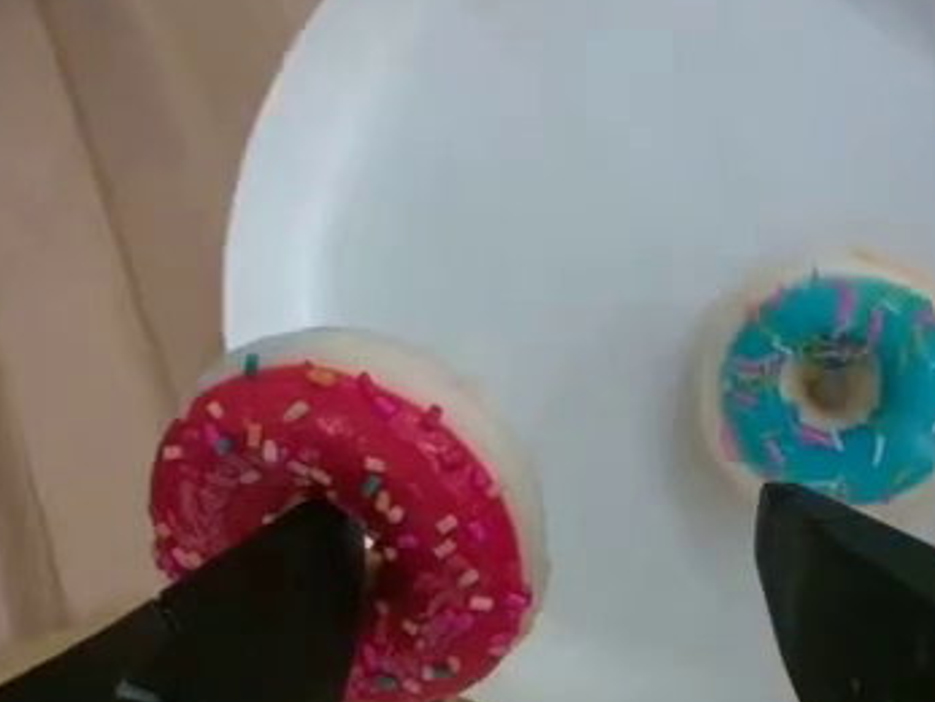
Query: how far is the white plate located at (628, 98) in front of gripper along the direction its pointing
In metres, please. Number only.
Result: 0.114
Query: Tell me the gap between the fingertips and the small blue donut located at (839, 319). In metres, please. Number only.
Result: 0.078
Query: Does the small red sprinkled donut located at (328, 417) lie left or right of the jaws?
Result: left
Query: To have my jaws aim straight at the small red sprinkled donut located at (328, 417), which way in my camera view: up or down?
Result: up
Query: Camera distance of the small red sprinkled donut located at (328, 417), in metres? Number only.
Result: 0.092
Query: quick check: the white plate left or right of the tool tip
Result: right
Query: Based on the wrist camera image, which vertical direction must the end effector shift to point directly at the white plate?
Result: up
